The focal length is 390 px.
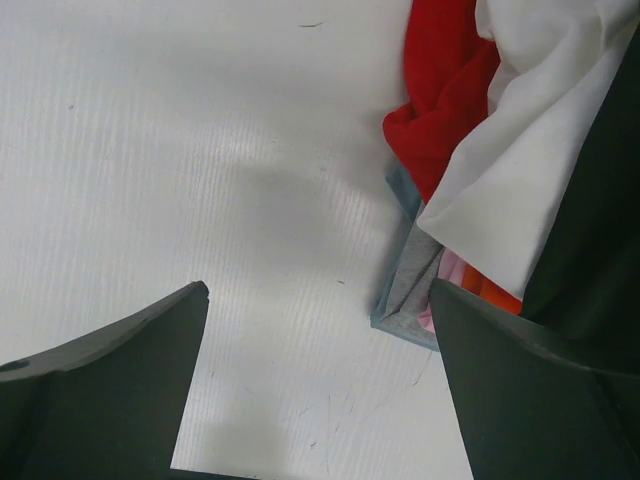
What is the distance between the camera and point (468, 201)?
148 millimetres

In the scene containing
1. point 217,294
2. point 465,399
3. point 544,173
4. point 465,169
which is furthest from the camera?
point 217,294

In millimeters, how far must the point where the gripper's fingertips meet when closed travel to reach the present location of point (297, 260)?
133

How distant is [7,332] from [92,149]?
145 millimetres

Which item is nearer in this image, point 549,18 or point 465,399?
point 465,399

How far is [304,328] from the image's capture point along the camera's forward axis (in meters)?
0.29

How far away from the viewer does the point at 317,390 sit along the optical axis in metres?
0.31

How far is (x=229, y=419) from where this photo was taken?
0.30m

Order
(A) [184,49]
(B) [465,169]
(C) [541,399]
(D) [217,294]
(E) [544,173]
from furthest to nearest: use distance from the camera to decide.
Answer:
(D) [217,294]
(A) [184,49]
(B) [465,169]
(E) [544,173]
(C) [541,399]

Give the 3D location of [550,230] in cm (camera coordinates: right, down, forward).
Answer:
(8.6, -0.6, 14.5)

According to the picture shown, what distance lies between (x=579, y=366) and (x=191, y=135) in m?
0.25

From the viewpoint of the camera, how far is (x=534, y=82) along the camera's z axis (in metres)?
0.15

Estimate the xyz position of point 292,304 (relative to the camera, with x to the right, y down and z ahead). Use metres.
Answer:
(-0.021, 0.044, 0.288)

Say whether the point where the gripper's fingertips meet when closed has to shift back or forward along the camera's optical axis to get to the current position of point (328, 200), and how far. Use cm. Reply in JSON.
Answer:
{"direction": "forward", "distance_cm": 12.4}

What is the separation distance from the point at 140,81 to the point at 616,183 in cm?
25.6

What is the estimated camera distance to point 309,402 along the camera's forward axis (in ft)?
1.01

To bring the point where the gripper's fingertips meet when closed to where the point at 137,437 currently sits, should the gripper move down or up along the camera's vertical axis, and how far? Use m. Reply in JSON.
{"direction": "down", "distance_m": 0.029}

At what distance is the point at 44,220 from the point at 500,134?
0.28 m

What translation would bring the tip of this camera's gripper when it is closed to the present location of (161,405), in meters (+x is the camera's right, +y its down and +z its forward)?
(-0.043, 0.027, -0.043)

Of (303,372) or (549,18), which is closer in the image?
(549,18)

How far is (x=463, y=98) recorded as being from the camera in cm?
23.5

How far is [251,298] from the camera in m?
0.28

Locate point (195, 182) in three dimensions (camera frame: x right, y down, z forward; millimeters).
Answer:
(-85, -42, 262)

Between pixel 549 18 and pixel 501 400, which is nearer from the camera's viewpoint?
pixel 501 400

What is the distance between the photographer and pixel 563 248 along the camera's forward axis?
14.0cm

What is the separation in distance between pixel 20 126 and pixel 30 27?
5.9cm

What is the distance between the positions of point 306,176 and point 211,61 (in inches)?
3.71
